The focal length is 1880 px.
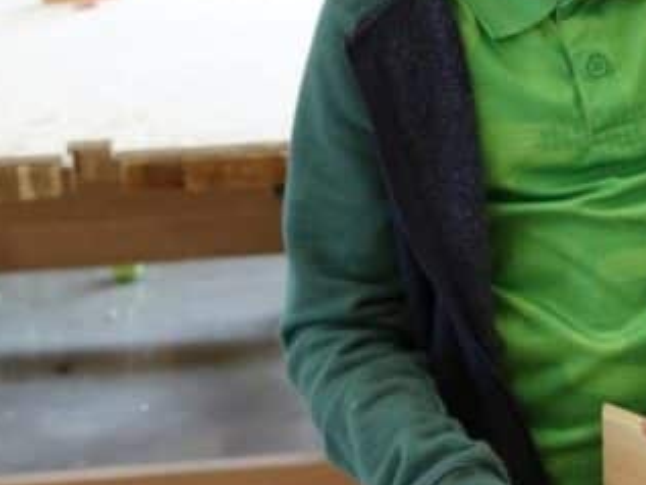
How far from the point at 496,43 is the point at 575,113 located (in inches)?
2.6

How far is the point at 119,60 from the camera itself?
95.6 inches

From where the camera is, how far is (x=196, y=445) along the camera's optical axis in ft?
10.9

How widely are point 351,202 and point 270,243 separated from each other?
2.07m

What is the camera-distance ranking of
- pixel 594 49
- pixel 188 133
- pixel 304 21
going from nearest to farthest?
pixel 594 49 → pixel 188 133 → pixel 304 21

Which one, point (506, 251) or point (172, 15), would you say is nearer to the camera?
point (506, 251)

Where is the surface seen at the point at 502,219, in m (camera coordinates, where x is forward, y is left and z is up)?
(1.20, -0.11, 0.01)

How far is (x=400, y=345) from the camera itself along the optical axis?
1225mm

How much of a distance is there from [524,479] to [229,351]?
2500mm

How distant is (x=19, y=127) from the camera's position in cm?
210

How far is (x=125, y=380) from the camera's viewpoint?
3.60m

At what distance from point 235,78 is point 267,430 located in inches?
46.4

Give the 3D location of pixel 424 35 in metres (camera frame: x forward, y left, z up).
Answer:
(1.16, -0.06, 0.13)

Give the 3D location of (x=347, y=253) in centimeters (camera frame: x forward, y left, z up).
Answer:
(120, -2, -1)

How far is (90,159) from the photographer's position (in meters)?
2.04

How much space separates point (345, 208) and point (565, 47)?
17cm

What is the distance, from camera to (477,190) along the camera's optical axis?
1.16 m

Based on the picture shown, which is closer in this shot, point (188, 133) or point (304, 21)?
point (188, 133)

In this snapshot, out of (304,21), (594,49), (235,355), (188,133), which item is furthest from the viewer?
(235,355)

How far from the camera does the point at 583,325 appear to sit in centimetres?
121

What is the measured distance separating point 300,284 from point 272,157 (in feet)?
2.70

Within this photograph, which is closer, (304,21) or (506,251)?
(506,251)

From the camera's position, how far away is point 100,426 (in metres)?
3.39
